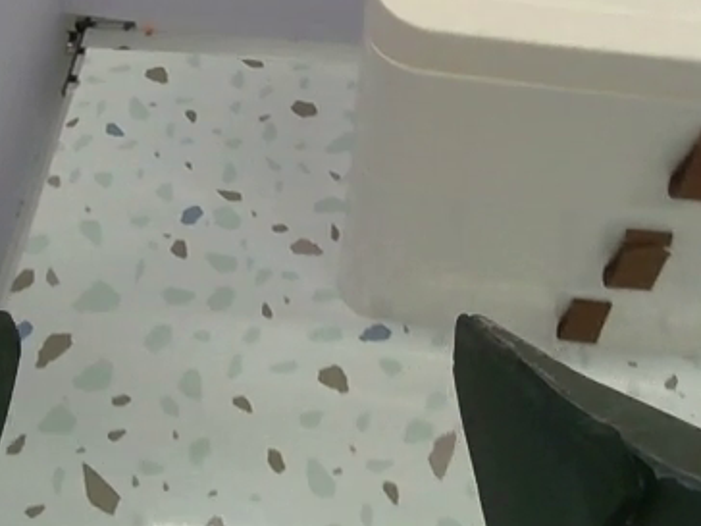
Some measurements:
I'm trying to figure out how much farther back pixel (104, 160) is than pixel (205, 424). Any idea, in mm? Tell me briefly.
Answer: Approximately 78 mm.
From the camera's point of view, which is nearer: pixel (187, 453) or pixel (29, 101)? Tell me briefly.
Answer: Pixel (187, 453) is the nearer one.
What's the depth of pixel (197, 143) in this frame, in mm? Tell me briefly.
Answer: About 524 mm from the camera.
